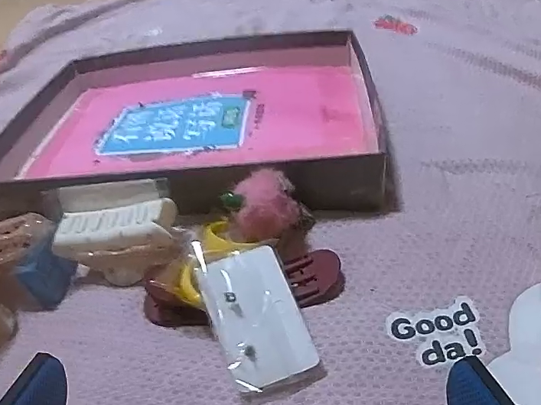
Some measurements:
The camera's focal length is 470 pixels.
1. How far does the pink pompom located at [267, 213] lie from the point of view of this shot? In inches, please.
I'd say 9.9 inches.
2. How much jaw opening does the pink pompom located at [267, 213] require? In inches, please.
Maybe 1.4 inches.
